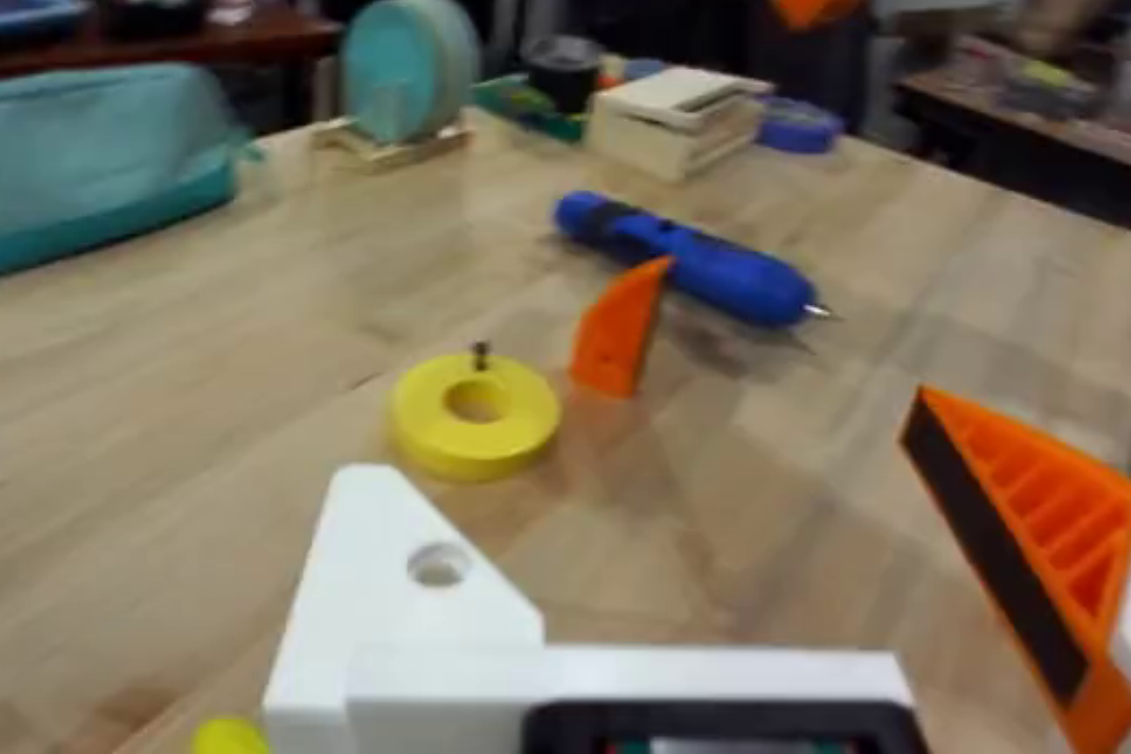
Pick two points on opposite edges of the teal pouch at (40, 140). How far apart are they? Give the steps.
Actual span ≈ 10.8 cm
Edge pixels: (24, 76), (71, 254)
Span in the image = √((71 - 24)² + (254 - 76)²) = 184 px
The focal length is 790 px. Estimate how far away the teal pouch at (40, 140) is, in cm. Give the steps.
Depth = focal length · actual span / span in the image = 790 · 10.8 / 184 = 46.4 cm
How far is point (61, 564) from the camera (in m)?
0.327
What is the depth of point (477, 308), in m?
0.527
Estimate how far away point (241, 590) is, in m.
0.329
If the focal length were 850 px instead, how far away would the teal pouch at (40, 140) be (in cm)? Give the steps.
Depth = focal length · actual span / span in the image = 850 · 10.8 / 184 = 49.9 cm
